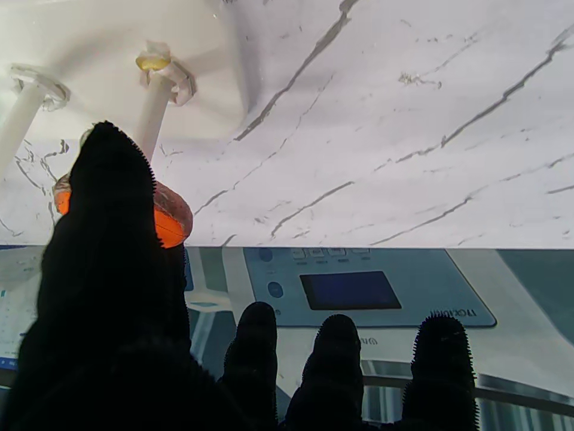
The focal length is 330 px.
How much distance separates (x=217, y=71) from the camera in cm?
15.3

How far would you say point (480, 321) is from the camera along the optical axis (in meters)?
0.457

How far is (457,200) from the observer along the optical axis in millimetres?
238

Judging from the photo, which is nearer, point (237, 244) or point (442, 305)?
point (237, 244)

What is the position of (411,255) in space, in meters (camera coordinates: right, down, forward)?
(0.187, 0.062, 0.523)

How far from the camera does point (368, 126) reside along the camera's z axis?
0.593 ft

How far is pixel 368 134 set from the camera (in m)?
0.186

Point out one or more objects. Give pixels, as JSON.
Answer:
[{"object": "orange ring", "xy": [167, 218]}]

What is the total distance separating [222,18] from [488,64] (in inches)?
4.30

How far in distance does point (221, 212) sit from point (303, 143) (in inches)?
4.84

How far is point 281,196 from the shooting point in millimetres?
256

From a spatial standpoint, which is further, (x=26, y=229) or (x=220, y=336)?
(x=220, y=336)

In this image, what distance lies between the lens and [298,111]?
174 mm

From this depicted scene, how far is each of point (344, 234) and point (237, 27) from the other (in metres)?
0.208

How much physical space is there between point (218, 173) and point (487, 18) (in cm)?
16.6

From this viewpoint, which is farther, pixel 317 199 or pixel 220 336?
pixel 220 336

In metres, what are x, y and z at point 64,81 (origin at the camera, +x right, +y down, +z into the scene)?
(-0.110, -0.067, 0.151)

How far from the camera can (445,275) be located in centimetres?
49.7
